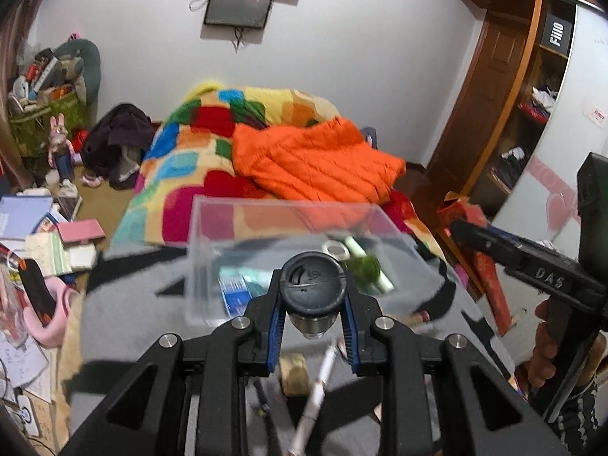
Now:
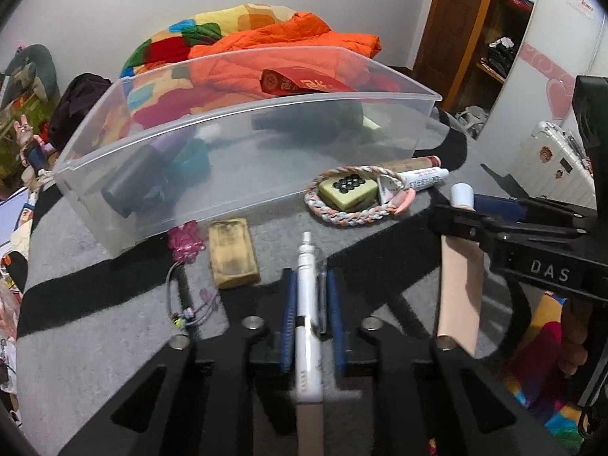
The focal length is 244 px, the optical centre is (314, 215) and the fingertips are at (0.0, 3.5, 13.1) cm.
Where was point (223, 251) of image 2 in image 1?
[291, 376]
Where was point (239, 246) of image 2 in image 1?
[300, 375]
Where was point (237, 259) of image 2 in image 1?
[300, 383]
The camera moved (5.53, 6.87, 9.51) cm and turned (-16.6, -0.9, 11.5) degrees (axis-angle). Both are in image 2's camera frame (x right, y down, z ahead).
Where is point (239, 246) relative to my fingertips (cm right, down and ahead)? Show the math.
Same point in image 1: (300, 375)
Lens distortion: too large to triangulate
Estimated depth ~ 12.8 cm
Right of the camera ~ -4.1 cm
Down from the camera ~ 1.7 cm
Offset = (right, down, depth) - fingertips = (-4.1, 1.7, 12.8) - (0.0, 3.5, 13.1) = (-4.1, -1.8, -0.3) cm
Would closing now pinch that exact spot? maybe
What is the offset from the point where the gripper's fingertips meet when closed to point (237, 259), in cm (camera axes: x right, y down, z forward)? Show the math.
Same point in image 1: (300, 383)
Lens distortion: too large to triangulate
Estimated depth ~ 12.2 cm
Right of the camera ~ -4.0 cm
Down from the camera ~ 2.3 cm
Offset = (right, down, depth) - fingertips = (-4.0, 2.3, 12.2) - (0.0, 3.5, 13.1) = (-4.0, -1.2, -0.9) cm
Would closing now pinch that exact spot? maybe
